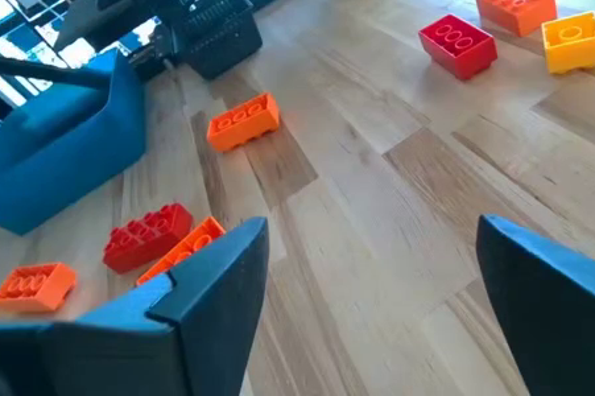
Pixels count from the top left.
**Question:** If this photo were flipped top-to-bottom, on which side would the red block @ column 458, row 44 appear, right or left?
A. right
B. left
**Answer:** A. right

**Question:** If the photo is rotated 90 degrees clockwise, which ends up farther left: the orange-red block @ column 33, row 291 or the red block @ column 458, row 44?
A. the orange-red block
B. the red block
**Answer:** A. the orange-red block

**Question:** Suppose the orange block @ column 251, row 119 is moved to where the orange-red block @ column 33, row 291 now sits. Which way does it go in the image, left or right?
A. right
B. left
**Answer:** B. left

**Question:** If the picture were gradually cropped from its left side, which of the orange-red block @ column 33, row 291 or the red block @ column 458, row 44 would survive longer?
A. the orange-red block
B. the red block
**Answer:** B. the red block

**Question:** From the wrist camera's view, on which side of the gripper, right or left, could another object sit while sharing the orange block @ column 251, row 119's side?
A. right
B. left
**Answer:** B. left

